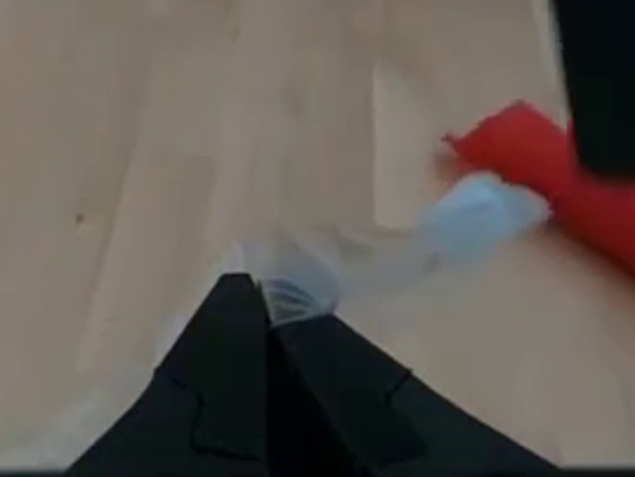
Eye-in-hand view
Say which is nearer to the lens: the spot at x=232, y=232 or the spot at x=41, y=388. the spot at x=41, y=388
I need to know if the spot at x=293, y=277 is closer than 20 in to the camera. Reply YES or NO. YES
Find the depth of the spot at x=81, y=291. 12.4 in
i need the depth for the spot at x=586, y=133 5.4 in
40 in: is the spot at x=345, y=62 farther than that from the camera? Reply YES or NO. NO
